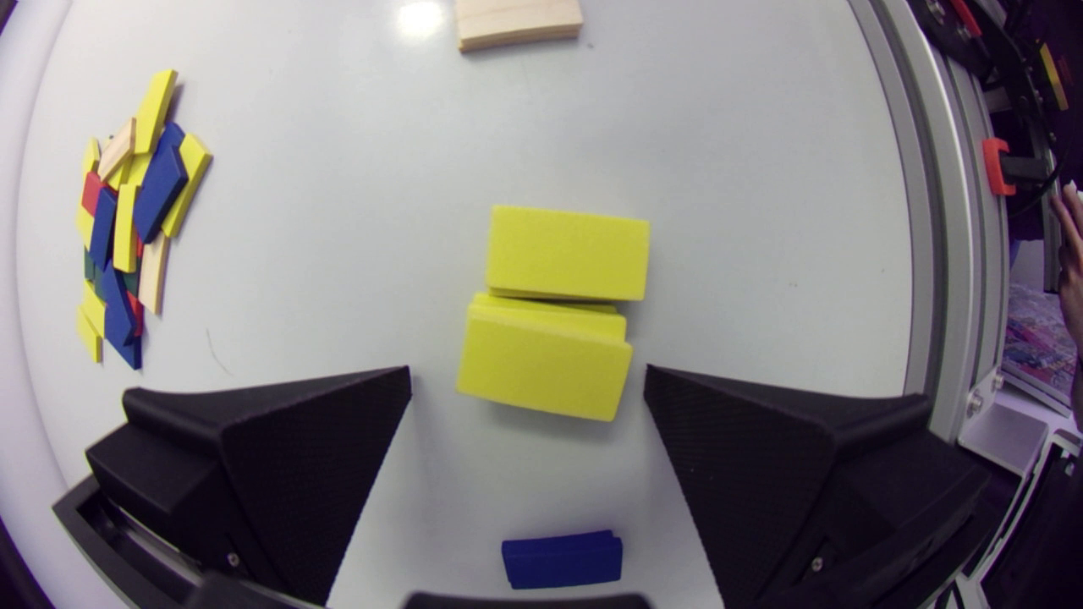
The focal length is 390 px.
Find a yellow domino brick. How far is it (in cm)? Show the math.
Location: (565, 255)
Edge pixels: (488, 249), (646, 264)
Size in pixels = √((646 − 488)² + (264 − 249)²) = 159 px
Physical size ≈ 4.1 cm
Depth = focal length × physical size / size in pixels = 390 × 4.1 / 159 = 10.1 cm
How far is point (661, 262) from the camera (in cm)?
11.3
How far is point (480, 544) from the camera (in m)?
0.121
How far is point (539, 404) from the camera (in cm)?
9.4
